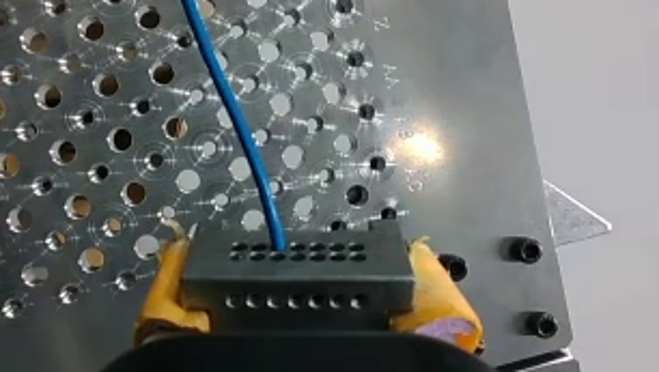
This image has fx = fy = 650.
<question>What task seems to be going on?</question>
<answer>A gripper seems to be handling a grey connector block with a blue wire plugged into it.</answer>
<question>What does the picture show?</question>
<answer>Two yellow-orange fingers hold a grey block with rows of holes and a blue wire in it, above a metal plate full of holes.</answer>
<question>Depth of the surface at 576,231 from the viewer?</question>
<answer>27.7cm</answer>
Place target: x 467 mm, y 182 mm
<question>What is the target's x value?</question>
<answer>467 mm</answer>
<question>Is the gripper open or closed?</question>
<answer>Closed on an object</answer>
